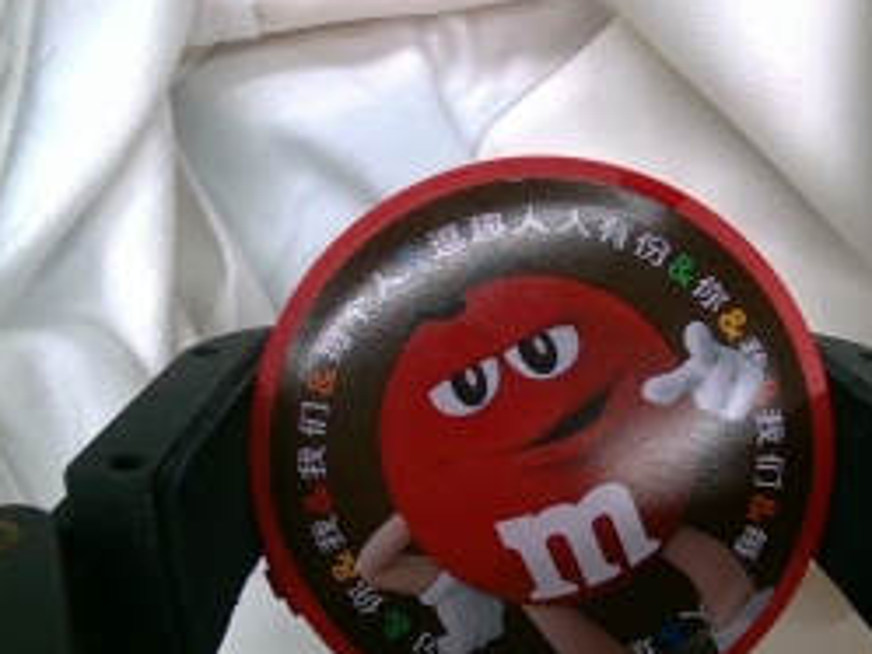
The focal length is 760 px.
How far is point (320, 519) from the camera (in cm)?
7.5
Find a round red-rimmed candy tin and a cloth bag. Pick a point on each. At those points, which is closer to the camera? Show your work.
Round red-rimmed candy tin: pixel (544, 407), depth ≈ 7.3 cm
Cloth bag: pixel (117, 127), depth ≈ 16.6 cm
Depths: 7.3 < 16.6
Closer to the camera: round red-rimmed candy tin
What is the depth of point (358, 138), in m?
0.206
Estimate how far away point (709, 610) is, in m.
0.074
